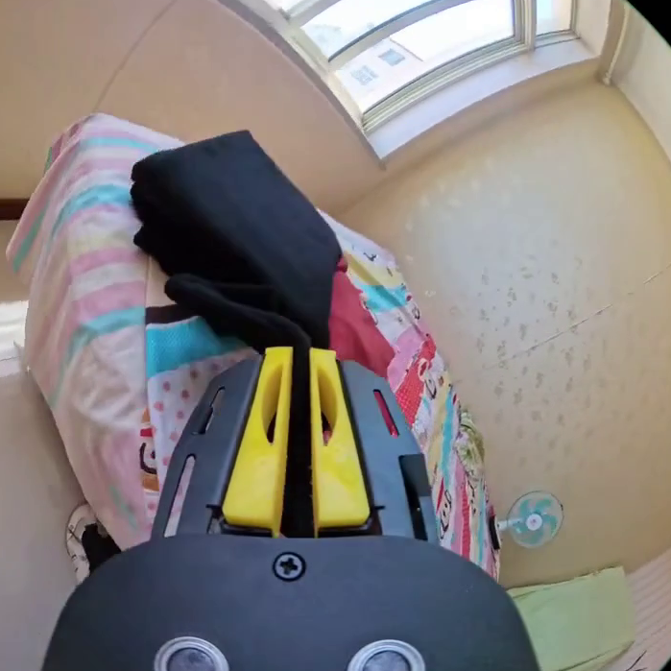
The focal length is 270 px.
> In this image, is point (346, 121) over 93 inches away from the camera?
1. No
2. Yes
1. No
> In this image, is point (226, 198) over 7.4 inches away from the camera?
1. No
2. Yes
2. Yes
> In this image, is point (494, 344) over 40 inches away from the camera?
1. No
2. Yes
2. Yes
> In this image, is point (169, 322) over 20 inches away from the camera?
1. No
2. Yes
1. No
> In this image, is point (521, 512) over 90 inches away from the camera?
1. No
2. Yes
1. No
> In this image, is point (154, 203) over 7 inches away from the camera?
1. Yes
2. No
1. Yes
